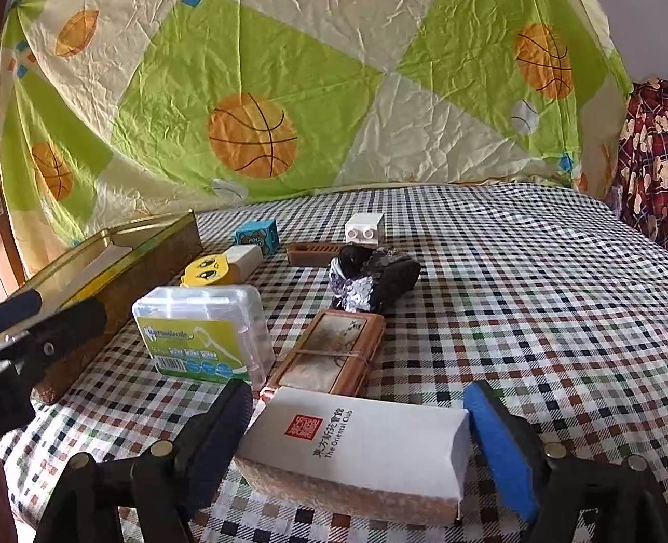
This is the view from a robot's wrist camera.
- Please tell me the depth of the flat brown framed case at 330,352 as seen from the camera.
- 0.157 m
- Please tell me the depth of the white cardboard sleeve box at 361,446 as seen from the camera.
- 0.089 m
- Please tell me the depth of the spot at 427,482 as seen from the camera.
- 0.074 m
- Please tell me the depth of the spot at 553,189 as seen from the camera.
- 0.431 m
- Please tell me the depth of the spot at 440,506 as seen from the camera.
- 0.070 m
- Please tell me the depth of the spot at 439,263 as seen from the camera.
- 0.270 m
